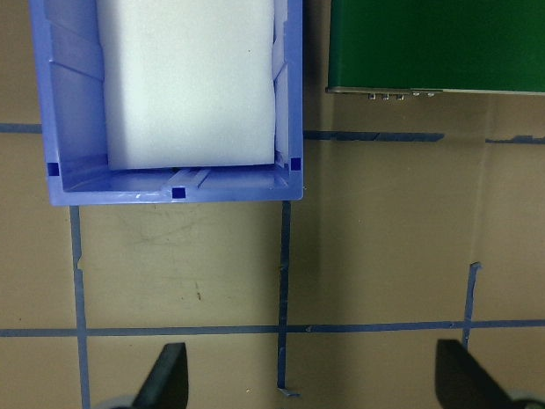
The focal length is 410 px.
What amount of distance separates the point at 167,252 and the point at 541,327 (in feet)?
1.64

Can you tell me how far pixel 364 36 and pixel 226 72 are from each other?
14.1 cm

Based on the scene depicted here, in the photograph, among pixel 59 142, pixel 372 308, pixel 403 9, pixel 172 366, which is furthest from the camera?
pixel 372 308

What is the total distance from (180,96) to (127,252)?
0.20 meters

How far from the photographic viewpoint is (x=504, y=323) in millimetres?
532

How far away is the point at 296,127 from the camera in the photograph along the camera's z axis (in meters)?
0.33

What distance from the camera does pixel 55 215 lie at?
0.47 meters

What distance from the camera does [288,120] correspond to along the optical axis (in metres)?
0.33

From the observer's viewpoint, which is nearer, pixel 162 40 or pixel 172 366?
pixel 172 366

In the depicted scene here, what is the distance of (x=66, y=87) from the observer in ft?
1.10

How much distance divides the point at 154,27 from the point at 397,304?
0.43 meters

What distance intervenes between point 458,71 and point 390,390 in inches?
16.00

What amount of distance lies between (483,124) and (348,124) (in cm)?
16.4

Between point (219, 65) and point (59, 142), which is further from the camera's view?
point (219, 65)

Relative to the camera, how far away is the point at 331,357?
1.725 feet

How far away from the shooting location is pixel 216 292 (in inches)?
19.65

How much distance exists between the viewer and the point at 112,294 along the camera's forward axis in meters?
0.49

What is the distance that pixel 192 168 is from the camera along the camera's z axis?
0.45m

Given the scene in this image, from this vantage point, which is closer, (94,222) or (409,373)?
(94,222)

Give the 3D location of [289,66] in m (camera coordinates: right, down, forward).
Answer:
(0.014, -0.110, 0.324)

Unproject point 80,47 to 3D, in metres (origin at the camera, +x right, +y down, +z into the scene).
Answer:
(-0.170, -0.138, 0.361)

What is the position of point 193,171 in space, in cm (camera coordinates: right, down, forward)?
(-8.3, -3.5, 43.3)

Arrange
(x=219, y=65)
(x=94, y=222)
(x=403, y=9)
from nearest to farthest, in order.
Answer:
(x=403, y=9), (x=219, y=65), (x=94, y=222)
